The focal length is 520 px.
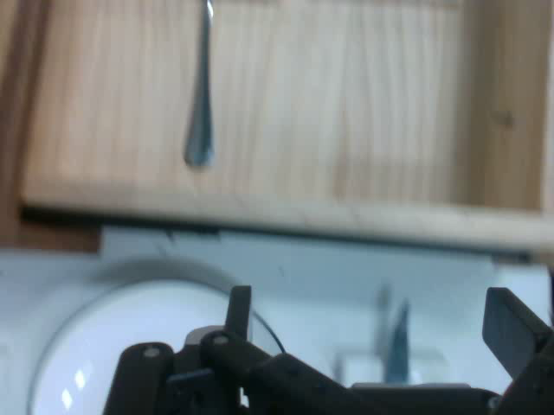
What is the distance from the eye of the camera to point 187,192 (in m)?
0.25

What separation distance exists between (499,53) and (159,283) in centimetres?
27.8

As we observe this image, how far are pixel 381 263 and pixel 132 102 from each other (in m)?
0.21

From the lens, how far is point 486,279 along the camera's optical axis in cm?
37.4

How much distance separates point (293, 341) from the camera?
371 mm

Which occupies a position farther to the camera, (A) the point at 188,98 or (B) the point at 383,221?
(A) the point at 188,98

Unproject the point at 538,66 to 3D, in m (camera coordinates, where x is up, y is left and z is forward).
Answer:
(0.077, -0.143, 0.290)

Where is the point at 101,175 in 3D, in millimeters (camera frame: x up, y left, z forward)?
(22, 124, 372)

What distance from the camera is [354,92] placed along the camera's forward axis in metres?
0.38

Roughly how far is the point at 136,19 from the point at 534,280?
0.34 m

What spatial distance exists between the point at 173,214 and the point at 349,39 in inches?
8.11

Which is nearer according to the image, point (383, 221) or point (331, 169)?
point (383, 221)

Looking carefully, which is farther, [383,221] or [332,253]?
[332,253]

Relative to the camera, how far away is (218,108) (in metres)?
0.38

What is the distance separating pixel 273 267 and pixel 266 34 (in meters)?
0.17

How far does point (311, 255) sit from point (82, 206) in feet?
0.57

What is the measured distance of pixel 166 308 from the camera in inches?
14.41

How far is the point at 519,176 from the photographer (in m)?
0.29

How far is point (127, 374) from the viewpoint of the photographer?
0.11m

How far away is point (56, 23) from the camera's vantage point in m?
0.39

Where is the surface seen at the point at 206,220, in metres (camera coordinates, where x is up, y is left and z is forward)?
(-0.007, 0.035, 0.260)
